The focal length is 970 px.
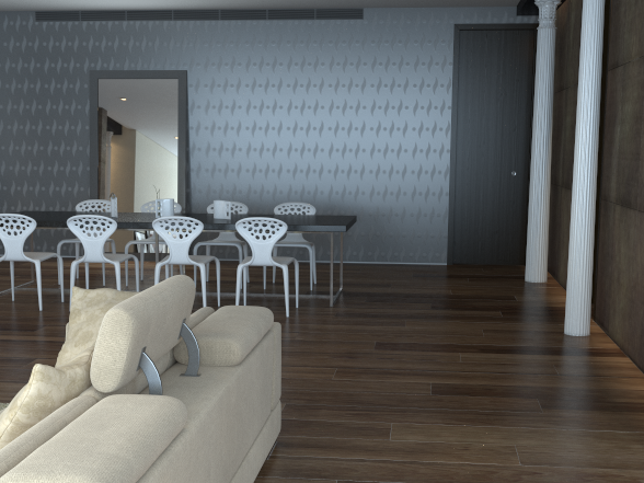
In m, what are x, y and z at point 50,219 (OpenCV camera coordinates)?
(-2.46, -0.20, 8.85)

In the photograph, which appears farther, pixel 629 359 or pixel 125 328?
pixel 629 359

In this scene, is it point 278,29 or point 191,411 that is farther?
point 278,29

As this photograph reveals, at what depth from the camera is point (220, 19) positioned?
38.5 ft

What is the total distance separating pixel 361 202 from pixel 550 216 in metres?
2.23

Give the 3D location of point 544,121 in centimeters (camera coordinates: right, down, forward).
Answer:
(229, -123, 1009)

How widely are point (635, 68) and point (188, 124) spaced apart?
21.1ft

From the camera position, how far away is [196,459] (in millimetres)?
2904

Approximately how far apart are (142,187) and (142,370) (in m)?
9.14

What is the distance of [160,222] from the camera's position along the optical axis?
861 cm

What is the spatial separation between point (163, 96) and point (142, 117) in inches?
14.1

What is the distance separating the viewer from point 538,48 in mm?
10092

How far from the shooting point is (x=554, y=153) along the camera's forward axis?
10889mm

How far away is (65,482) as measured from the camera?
2.09m

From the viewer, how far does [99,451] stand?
89.1 inches

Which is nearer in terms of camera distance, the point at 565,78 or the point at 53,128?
the point at 565,78

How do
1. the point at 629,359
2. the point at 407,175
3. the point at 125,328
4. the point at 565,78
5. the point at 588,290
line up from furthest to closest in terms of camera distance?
the point at 407,175
the point at 565,78
the point at 588,290
the point at 629,359
the point at 125,328

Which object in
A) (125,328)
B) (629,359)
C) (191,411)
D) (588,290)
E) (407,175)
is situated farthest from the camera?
(407,175)

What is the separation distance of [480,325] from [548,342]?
75 centimetres

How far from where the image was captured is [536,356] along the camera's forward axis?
6.60 m

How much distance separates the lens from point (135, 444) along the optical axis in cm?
236

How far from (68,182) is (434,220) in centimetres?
455

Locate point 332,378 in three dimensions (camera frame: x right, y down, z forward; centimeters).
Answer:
(6, 84, 593)
